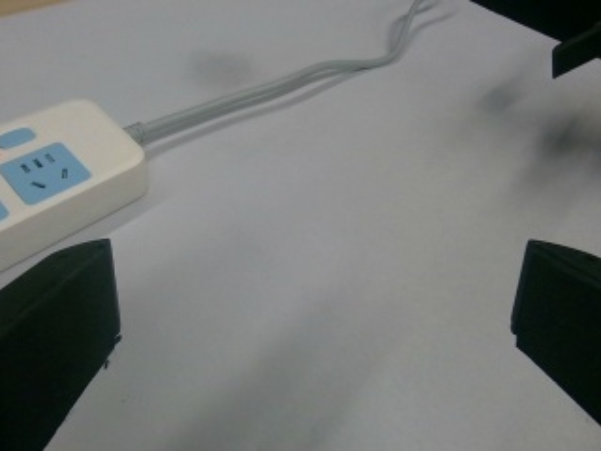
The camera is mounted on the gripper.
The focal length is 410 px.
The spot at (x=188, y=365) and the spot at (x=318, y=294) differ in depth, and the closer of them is the spot at (x=188, y=365).
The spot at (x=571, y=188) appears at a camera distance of 13.6 inches.
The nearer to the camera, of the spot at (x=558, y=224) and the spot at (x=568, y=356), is the spot at (x=568, y=356).
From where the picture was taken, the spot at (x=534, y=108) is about 16.2 inches away.
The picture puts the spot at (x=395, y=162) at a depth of 12.5 inches.
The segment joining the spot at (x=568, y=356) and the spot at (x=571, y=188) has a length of 12.7 inches.
